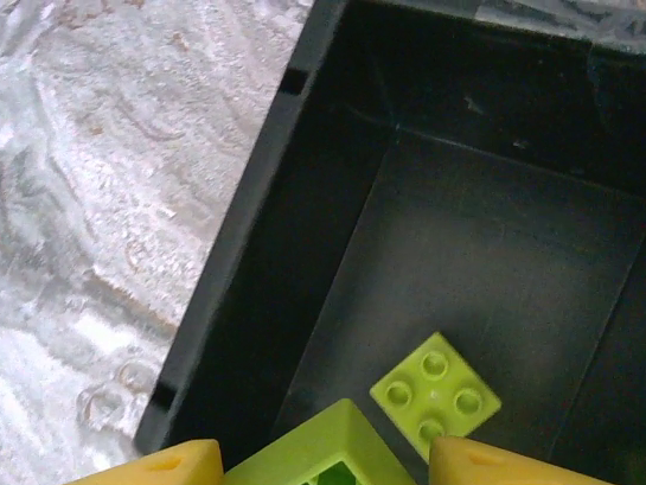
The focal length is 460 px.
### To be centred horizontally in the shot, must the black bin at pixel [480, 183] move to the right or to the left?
Left.

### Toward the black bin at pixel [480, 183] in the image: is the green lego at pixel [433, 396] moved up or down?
Up.

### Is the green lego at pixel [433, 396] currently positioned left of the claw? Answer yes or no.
No.

